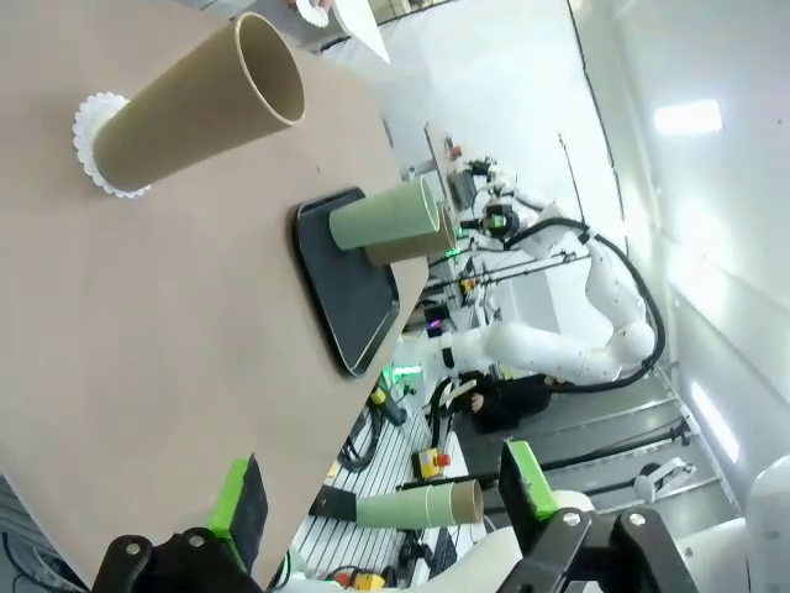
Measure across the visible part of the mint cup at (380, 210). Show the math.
Real span ~ 7.1 cm
Edges: (376, 195), (390, 239)
Apparent span = sqrt((390 - 376)**2 + (239 - 195)**2) = 46 px
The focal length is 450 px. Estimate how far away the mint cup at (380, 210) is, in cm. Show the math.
Depth = focal length * real span / apparent span = 450 * 7.1 / 46 = 69.5 cm
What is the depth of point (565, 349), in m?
1.06
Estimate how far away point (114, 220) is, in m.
0.30
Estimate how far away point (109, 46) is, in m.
0.30
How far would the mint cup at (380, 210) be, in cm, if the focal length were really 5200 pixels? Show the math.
Depth = focal length * real span / apparent span = 5200 * 7.1 / 46 = 802.6 cm
